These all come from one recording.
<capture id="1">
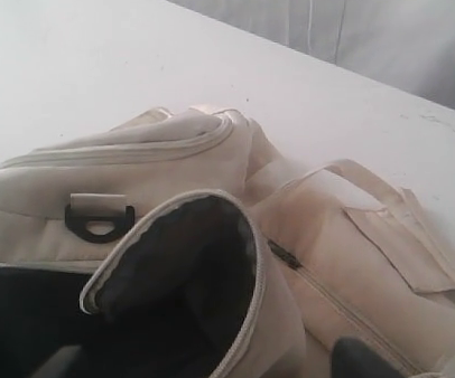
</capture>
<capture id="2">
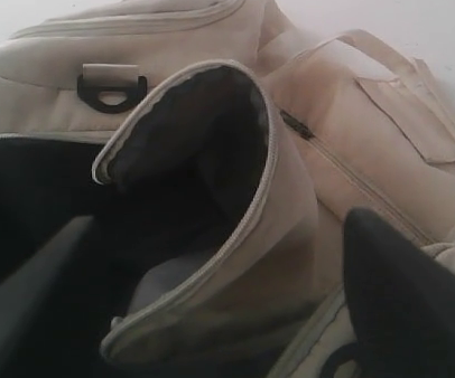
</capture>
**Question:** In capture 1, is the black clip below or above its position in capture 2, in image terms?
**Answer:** Below.

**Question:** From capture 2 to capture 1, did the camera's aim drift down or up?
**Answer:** Up.

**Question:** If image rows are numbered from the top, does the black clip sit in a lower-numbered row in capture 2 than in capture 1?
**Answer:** Yes.

